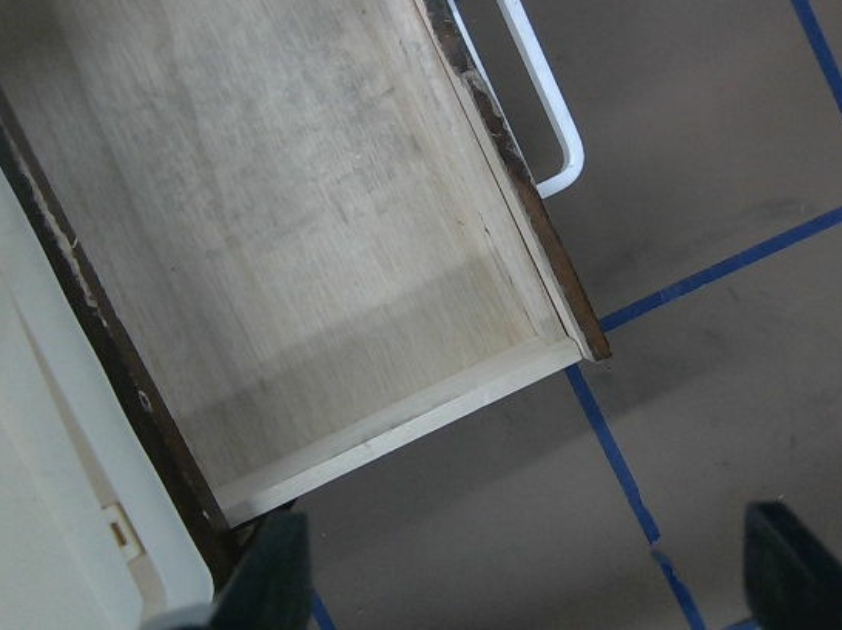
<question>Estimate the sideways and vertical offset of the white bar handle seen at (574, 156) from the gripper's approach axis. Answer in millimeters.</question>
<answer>36 millimeters right; 89 millimeters up</answer>
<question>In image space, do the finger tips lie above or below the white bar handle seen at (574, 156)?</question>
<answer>Below</answer>
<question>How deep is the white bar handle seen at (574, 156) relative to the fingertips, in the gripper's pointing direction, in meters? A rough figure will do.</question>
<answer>Approx. 0.19 meters</answer>
